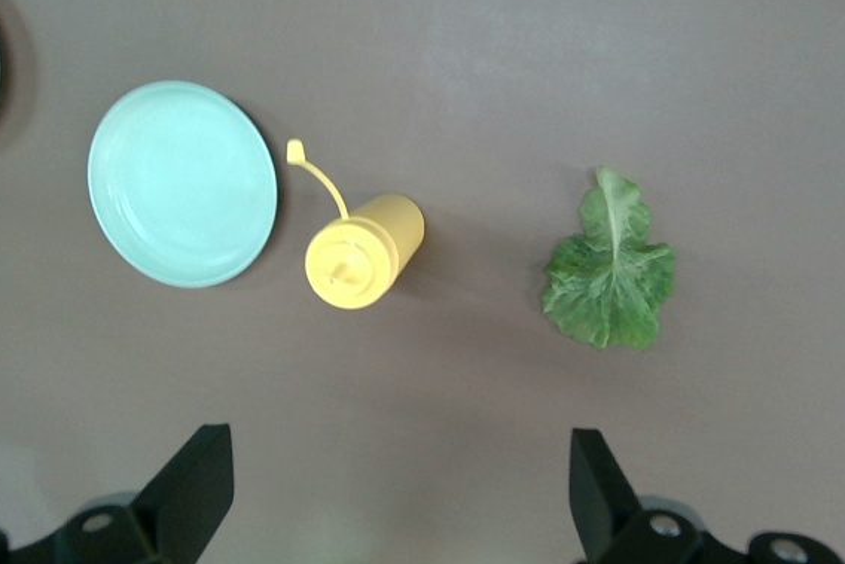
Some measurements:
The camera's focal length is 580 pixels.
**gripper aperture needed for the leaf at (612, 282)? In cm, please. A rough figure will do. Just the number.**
11

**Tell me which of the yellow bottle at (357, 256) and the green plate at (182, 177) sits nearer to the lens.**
yellow bottle

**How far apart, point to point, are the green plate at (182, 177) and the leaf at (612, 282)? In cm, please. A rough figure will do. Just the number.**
43

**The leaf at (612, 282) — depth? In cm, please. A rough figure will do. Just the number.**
53

